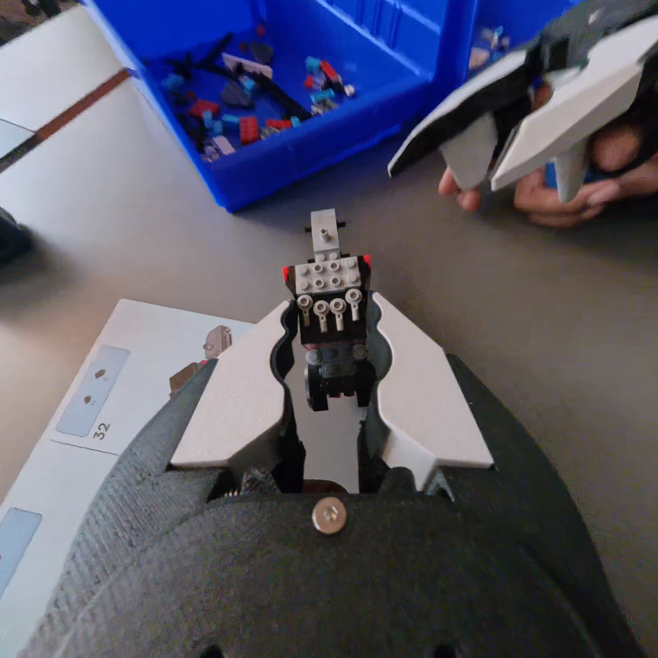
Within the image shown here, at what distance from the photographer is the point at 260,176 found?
7.90 inches

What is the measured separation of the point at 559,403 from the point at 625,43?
0.180 meters

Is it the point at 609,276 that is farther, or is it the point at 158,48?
the point at 158,48

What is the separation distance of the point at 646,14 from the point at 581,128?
0.244ft

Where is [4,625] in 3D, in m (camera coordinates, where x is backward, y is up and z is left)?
(-0.131, -0.140, 0.153)

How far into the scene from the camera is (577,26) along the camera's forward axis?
0.487 feet

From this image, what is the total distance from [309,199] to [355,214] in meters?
0.043

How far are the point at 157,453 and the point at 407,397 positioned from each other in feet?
0.213

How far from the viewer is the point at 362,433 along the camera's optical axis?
167 mm

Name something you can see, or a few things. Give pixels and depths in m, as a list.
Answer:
- table [463, 320]: 0.197 m
- blue bin [312, 147]: 0.207 m
- instruction booklet [89, 391]: 0.174 m
- half-built lego model [329, 320]: 0.134 m

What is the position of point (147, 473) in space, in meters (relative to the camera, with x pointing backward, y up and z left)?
(-0.061, -0.032, 0.040)

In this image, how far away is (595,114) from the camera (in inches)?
4.37

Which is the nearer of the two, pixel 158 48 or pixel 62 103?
pixel 62 103

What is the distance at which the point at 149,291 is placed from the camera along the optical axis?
0.204 meters

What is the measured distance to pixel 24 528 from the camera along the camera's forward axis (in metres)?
0.146

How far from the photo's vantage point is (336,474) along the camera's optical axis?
0.519 feet

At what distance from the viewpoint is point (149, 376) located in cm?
17.8
